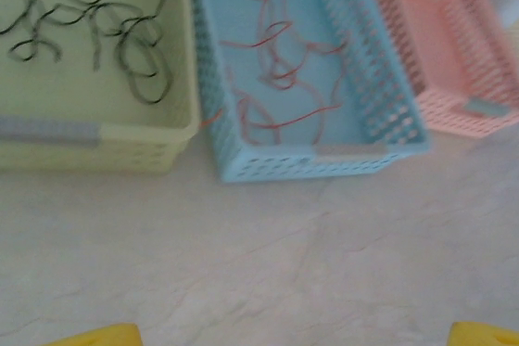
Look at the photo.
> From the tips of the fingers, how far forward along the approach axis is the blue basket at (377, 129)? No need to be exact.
The blue basket: 349 millimetres.
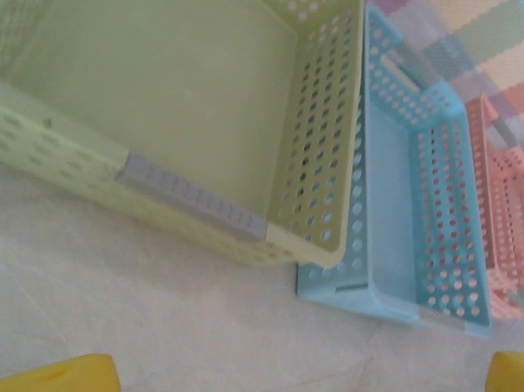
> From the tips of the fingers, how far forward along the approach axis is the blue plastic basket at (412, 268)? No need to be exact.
The blue plastic basket at (412, 268): 331 millimetres.
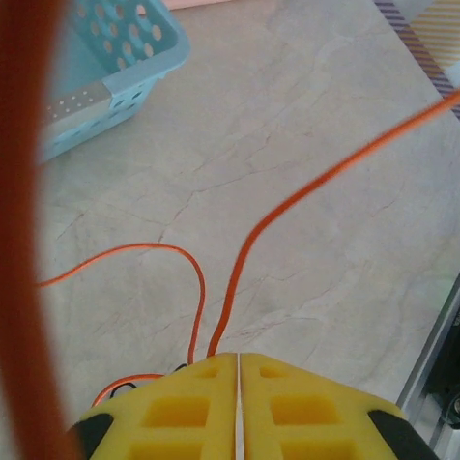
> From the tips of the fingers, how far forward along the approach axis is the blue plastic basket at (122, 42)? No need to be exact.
The blue plastic basket: 211 millimetres.
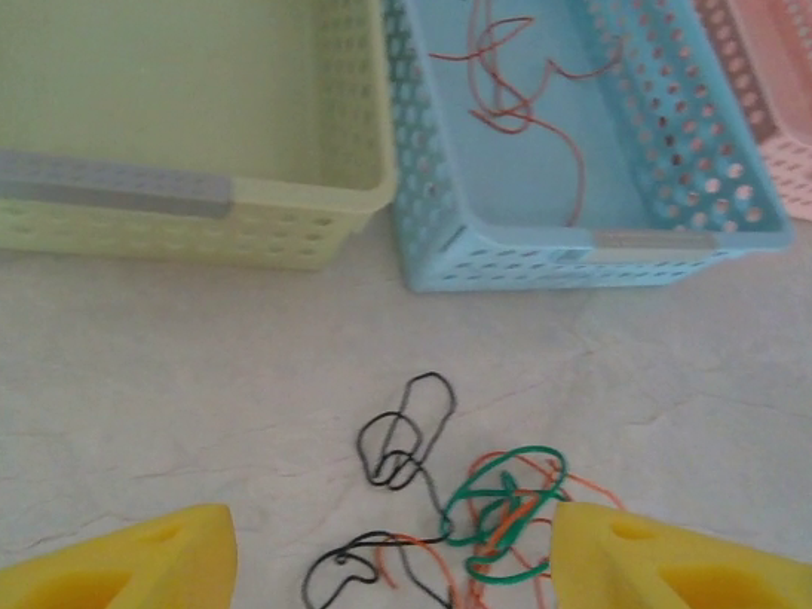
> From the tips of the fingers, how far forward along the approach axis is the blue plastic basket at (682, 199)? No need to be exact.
The blue plastic basket at (682, 199): 299 millimetres.
